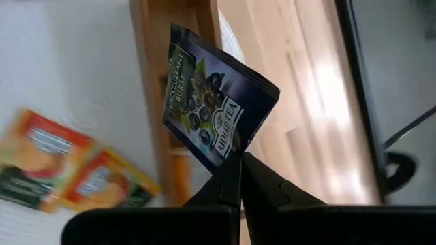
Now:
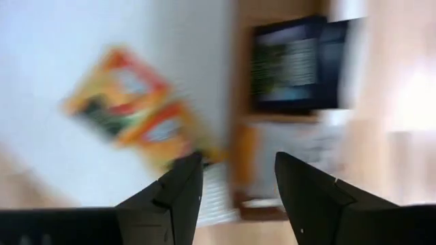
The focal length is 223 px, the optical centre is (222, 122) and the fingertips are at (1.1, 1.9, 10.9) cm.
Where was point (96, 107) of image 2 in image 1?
[9, 177]
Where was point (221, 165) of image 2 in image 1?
[159, 197]
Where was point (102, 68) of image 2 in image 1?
[9, 135]
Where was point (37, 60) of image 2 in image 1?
out of view
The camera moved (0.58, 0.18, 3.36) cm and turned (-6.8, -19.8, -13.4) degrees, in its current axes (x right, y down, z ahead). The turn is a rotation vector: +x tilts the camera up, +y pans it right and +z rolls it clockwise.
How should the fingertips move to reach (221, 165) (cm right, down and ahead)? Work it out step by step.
Same point in image 1: (159, 197)
Lens distortion: small
With the camera's turn undone = (159, 197) rotated by (6.8, 19.8, 13.4) degrees = (226, 159)
Disparity in y = 159 − 165 = -6 px, too small to triangulate
Depth by eye ≈ 23.0 cm
Right of the camera = (x − centre x) × depth / focal length = (221 − 222) × 23.0 / 223 = -0.1 cm
Down from the camera = (y − centre y) × depth / focal length = (165 − 122) × 23.0 / 223 = 4.4 cm
From the fingertips = (right, down, depth) − fingertips = (-0.1, 4.4, 23.0) − (1.1, 1.9, 10.9) = (-1.2, 2.5, 12.1) cm
Between the fingers? no
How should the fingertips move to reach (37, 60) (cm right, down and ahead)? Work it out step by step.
Same point in image 1: out of view, so can't triangulate
Depth by eye ≈ 19.5 cm
Right of the camera ≈ -16.4 cm
Down from the camera ≈ -5.5 cm
From the fingertips = (right, down, depth) − fingertips = (-16.4, -5.5, 19.5) − (1.1, 1.9, 10.9) = (-17.5, -7.4, 8.6) cm
Between the fingers? no
